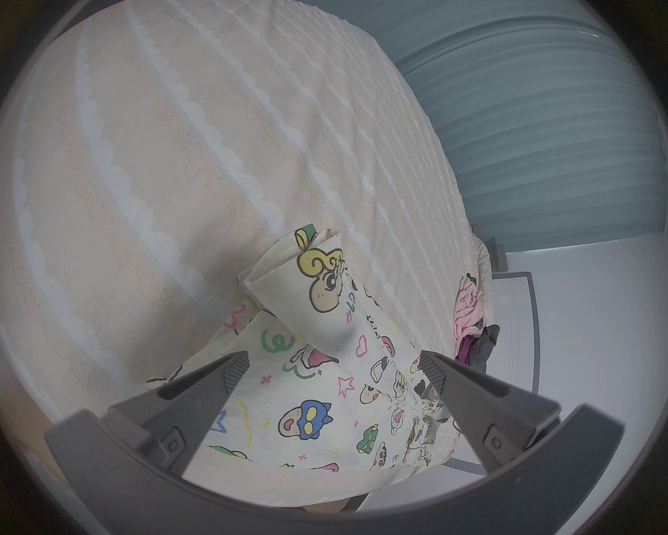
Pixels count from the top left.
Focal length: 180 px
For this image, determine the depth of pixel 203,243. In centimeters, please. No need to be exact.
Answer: 10 cm.
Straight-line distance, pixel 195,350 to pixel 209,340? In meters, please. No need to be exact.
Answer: 0.01 m.
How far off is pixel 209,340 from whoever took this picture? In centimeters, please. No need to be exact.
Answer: 10 cm.
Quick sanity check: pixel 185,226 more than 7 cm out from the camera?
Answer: Yes.
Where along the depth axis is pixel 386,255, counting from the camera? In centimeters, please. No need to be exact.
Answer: 25 cm.
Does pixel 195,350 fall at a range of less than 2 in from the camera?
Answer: No.
